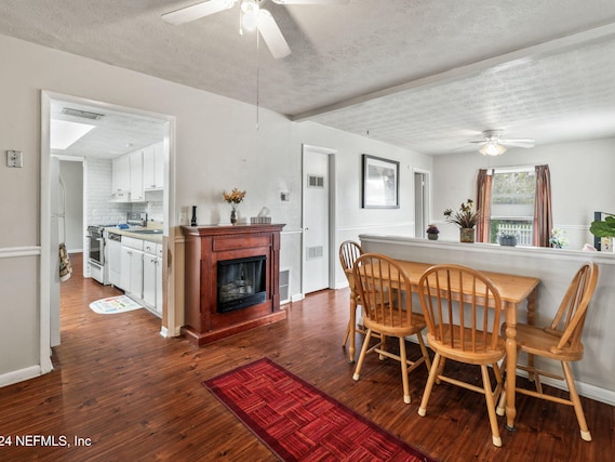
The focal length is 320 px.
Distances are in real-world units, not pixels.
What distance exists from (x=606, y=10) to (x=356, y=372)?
288cm

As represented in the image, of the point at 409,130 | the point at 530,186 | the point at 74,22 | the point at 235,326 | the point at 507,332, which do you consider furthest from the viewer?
the point at 530,186

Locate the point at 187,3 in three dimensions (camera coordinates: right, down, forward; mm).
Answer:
(-744, -1415, 1995)

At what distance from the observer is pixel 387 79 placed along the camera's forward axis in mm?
3024

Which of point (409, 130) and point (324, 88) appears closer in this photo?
point (324, 88)

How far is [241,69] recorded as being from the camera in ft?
9.44

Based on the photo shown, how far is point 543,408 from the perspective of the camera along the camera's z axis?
204 cm

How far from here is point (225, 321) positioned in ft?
10.9

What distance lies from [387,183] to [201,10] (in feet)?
15.8

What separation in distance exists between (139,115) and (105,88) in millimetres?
321

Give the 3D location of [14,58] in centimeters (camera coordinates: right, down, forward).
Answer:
(-216, -127, 241)

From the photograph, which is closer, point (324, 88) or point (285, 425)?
point (285, 425)

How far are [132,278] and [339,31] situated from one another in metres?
3.94

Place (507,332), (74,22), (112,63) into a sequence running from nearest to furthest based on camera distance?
(507,332) < (74,22) < (112,63)

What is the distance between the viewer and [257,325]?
3.55 m

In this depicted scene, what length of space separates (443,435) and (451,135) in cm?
469

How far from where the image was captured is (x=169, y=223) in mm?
3250

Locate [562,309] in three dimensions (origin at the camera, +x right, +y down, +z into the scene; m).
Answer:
(1.70, 0.52, 2.05)

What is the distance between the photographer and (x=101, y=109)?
2850 millimetres

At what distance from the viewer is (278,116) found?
13.7 ft

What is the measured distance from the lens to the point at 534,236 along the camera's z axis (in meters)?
6.04

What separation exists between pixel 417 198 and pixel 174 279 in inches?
229
